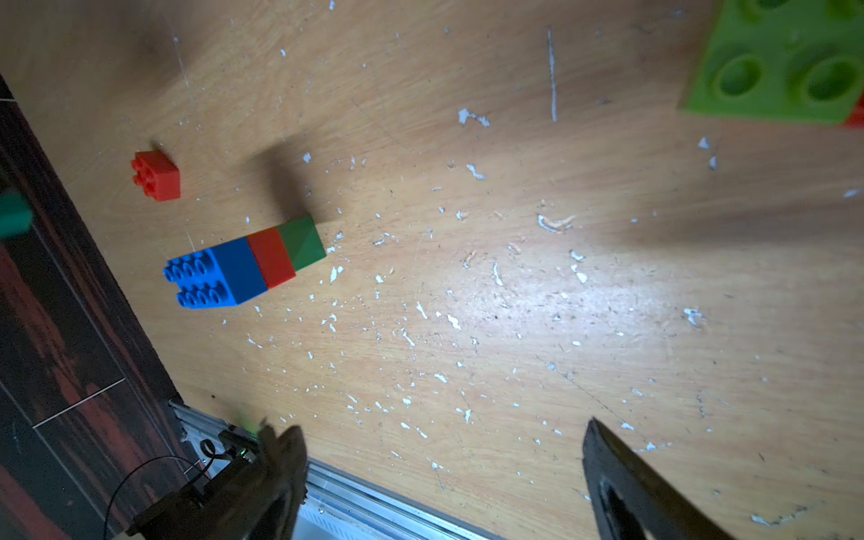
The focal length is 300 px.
| side shift to align with the lime brick at [298, 233] (meters; count right as positive) | -0.098 |
| the lime brick at [298, 233] ahead of fingertips along the gripper's axis (meters) | 0.134 |
| EE-frame vertical error the lime brick at [298, 233] (meters; count up as positive) | 0.014 |
